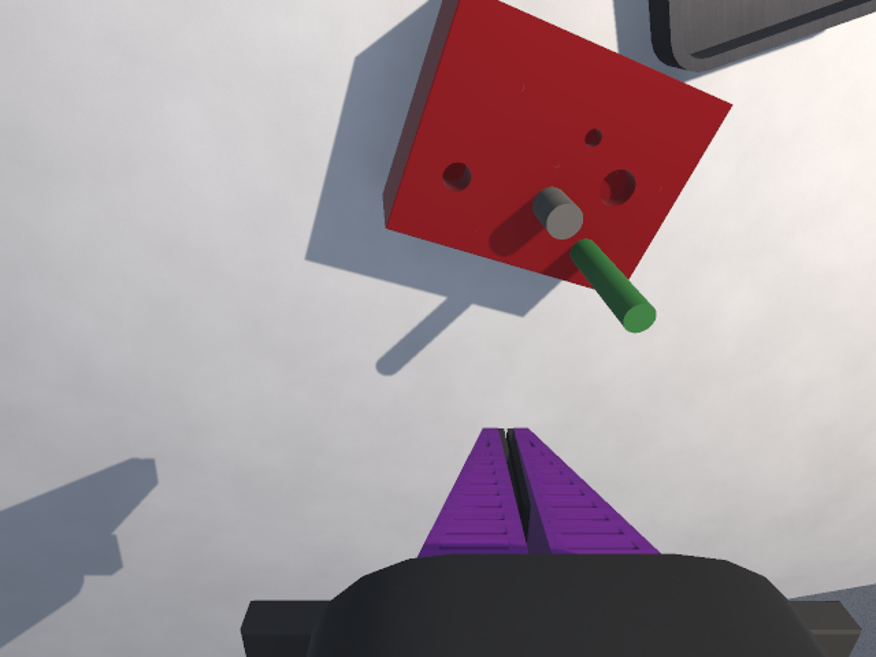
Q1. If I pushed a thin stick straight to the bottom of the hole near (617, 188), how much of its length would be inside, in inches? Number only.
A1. 0.4

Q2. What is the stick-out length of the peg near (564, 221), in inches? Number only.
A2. 0.9

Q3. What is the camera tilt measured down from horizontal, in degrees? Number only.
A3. 57

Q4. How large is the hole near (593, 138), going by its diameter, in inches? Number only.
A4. 0.3

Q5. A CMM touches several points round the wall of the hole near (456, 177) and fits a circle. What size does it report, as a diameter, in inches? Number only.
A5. 0.5

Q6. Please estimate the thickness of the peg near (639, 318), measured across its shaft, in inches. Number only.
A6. 0.5

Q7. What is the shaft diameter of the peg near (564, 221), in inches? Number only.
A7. 0.6

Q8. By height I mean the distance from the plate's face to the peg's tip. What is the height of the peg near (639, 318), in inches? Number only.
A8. 2.4

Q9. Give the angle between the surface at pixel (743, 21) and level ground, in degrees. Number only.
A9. 0

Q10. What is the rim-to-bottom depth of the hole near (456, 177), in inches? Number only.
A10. 0.6

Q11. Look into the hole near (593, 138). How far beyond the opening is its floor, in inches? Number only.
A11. 0.2

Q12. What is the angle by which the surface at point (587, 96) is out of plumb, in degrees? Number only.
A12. 90

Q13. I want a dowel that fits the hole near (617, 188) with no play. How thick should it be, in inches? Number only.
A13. 0.7

